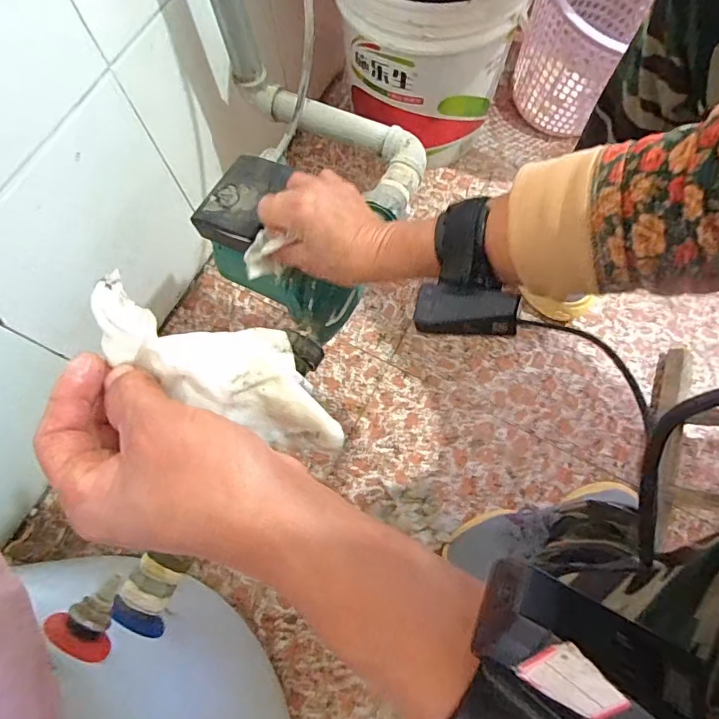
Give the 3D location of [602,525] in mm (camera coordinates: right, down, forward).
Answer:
(223, 152, 442)

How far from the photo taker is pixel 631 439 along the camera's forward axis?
639 mm

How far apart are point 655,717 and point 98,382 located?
0.774 feet

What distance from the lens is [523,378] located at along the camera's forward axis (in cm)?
66.5

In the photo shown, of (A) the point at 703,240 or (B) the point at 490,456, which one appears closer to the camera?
(A) the point at 703,240

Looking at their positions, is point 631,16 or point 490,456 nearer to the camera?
point 490,456

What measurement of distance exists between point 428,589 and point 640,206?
217mm

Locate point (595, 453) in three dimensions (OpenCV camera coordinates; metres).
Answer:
(0.311, 0.124, 0.636)

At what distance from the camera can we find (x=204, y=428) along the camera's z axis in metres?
0.182

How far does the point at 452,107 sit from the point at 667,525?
619mm

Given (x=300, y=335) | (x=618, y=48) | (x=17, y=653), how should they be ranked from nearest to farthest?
(x=17, y=653), (x=300, y=335), (x=618, y=48)

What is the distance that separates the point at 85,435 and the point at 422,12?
552mm

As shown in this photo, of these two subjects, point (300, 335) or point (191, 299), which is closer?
point (300, 335)

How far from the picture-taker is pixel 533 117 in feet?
2.559

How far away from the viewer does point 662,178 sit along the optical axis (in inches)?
9.62

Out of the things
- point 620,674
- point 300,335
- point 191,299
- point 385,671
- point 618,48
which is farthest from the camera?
point 191,299

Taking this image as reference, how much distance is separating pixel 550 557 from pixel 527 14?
61.3 centimetres

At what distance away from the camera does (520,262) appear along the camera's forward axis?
0.970 feet

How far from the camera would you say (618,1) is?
720 mm

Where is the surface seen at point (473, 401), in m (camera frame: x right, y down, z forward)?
(0.156, 0.058, 0.659)

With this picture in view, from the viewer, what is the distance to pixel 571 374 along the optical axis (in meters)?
0.667

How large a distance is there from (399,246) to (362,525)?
21.8 centimetres

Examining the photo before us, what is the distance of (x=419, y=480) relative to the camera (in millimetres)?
629
